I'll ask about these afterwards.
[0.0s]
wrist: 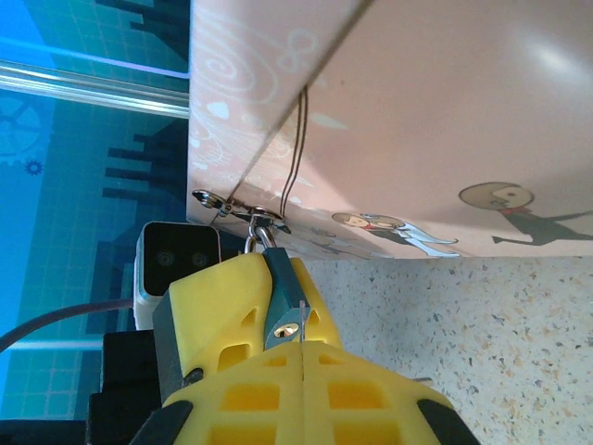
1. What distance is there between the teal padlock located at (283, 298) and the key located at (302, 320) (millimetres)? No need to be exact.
Best guess: 10mm.
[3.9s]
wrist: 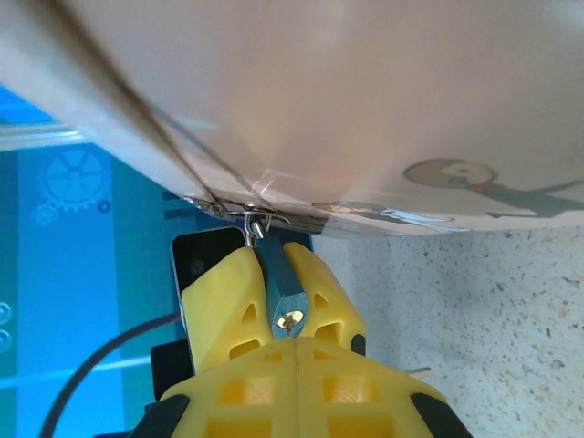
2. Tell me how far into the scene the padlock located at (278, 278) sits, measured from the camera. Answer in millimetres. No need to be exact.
About 101mm.
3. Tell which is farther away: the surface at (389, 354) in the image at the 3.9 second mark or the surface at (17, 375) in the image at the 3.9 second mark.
The surface at (17, 375) in the image at the 3.9 second mark is further away.
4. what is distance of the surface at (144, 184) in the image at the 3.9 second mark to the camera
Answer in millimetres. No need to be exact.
781mm from the camera.
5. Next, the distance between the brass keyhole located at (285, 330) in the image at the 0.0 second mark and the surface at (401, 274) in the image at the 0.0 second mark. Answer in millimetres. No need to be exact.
Somewhere around 130mm.
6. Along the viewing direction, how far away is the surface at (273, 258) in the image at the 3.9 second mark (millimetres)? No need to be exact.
Looks like 106mm.
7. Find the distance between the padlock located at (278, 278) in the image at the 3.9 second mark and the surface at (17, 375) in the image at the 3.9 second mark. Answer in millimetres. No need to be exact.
Around 831mm.
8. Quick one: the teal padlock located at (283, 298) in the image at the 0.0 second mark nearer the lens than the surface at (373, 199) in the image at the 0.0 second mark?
Nope
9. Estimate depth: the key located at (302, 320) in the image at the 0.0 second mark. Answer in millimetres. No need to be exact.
It's roughly 110mm from the lens.
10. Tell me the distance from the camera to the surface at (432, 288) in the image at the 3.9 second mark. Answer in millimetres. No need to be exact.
Roughly 235mm.
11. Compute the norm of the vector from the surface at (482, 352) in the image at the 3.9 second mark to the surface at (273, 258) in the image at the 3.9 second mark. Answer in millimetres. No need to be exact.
approx 145mm
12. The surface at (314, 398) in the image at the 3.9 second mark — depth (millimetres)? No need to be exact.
It's 63mm away.
